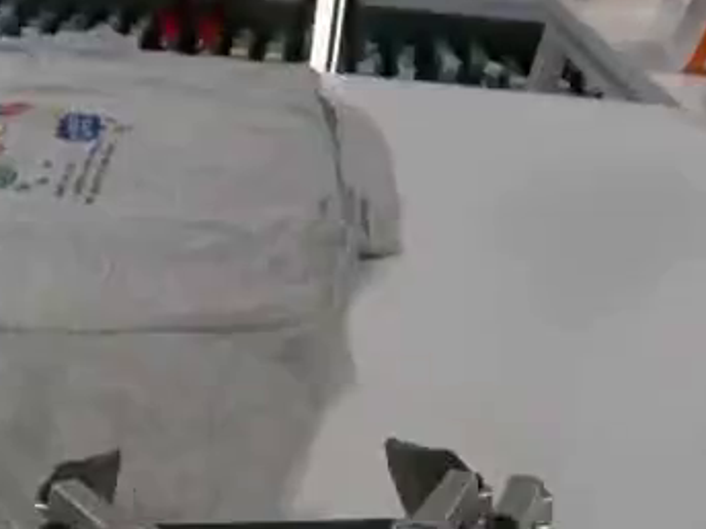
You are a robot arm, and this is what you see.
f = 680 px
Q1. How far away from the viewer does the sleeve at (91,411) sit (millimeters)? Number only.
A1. 265

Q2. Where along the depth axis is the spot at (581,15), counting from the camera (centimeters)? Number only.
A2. 99.6

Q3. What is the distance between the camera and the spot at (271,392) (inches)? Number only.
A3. 11.6

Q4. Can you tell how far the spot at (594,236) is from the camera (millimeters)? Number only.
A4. 466

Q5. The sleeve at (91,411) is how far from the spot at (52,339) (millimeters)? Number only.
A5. 49

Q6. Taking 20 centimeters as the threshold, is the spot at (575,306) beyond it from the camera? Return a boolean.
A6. true

